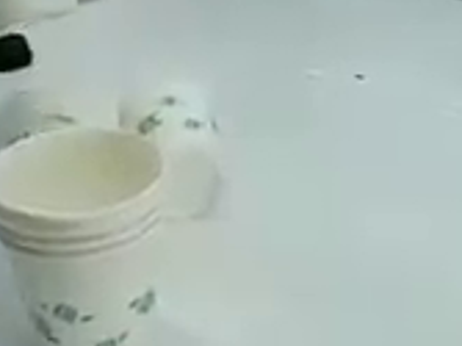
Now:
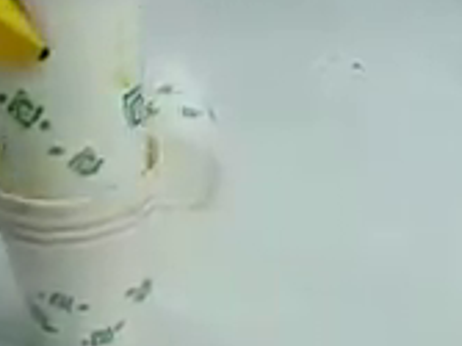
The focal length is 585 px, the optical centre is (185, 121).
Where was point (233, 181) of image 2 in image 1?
[235, 189]
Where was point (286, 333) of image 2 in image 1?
[287, 340]
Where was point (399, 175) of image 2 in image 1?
[401, 183]
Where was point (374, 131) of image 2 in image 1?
[376, 139]
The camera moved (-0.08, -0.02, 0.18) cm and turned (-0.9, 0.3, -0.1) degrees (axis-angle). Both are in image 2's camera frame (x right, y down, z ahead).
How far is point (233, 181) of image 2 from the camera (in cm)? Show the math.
In image 1: (235, 189)
Lens distortion: small
Without the rotation = (235, 189) rotated by (0.9, -0.3, 0.1) degrees = (232, 180)
Disparity in x = 232 - 233 = -1 px, too small to triangulate
Depth by eye ~ 34.6 cm
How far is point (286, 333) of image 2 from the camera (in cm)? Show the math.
In image 1: (287, 340)
Lens distortion: too large to triangulate
Depth by eye ~ 24.4 cm
